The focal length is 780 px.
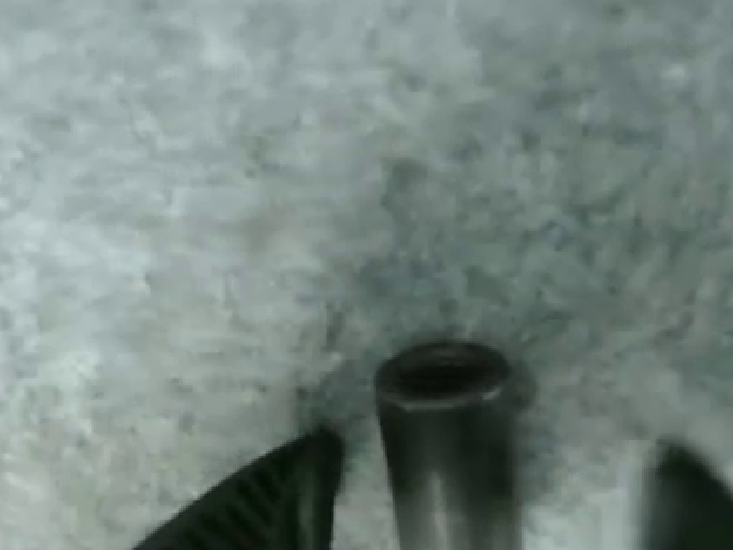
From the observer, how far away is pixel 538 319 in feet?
0.315

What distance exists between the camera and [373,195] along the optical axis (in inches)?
3.58

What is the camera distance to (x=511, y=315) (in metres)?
0.096

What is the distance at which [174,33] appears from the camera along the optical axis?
0.085 metres

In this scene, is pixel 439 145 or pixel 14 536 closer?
pixel 439 145

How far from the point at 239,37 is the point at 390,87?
1.7cm

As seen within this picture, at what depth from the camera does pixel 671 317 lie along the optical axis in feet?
0.312

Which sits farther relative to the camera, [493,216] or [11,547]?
[11,547]

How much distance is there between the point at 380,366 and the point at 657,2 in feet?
0.170

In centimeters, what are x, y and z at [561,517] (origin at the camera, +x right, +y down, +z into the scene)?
(2.7, 3.4, 10.7)

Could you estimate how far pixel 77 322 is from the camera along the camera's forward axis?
0.098 m

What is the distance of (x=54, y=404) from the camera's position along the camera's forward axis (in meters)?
0.102

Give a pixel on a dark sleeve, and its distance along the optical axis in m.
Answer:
[453, 467], 0.094 m

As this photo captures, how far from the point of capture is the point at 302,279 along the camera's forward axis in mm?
95

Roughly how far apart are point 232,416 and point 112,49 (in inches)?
1.83

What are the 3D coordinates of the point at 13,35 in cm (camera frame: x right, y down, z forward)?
(-3.7, -2.5, 8.6)

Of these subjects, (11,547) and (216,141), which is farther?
(11,547)

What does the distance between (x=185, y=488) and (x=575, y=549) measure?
55mm
